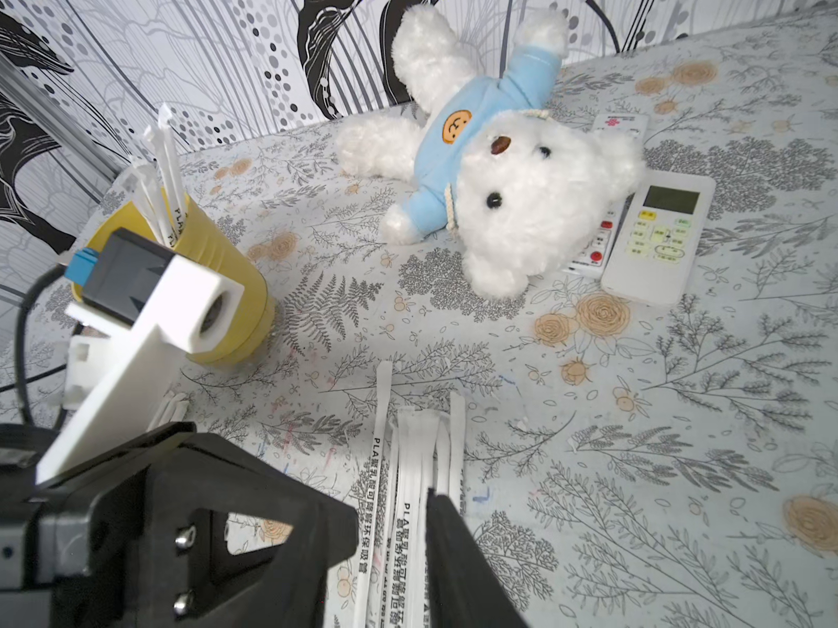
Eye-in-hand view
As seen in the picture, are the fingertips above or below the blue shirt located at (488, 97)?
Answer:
Below.
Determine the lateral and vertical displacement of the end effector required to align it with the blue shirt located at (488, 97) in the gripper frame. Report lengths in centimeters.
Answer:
Right: 9.3cm and up: 10.9cm.
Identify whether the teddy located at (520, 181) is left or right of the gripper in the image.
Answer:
Right.
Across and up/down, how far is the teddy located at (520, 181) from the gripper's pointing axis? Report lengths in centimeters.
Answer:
Right: 10.4cm and up: 5.3cm.
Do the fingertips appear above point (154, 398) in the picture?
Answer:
Nope.
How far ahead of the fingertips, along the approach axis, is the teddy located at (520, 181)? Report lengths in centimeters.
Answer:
~21.5cm.
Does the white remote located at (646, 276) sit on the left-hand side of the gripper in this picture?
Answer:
Nope.
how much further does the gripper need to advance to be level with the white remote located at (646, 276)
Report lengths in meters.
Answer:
~0.205m.
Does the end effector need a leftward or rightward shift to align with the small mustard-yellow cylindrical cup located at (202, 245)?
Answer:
Left.
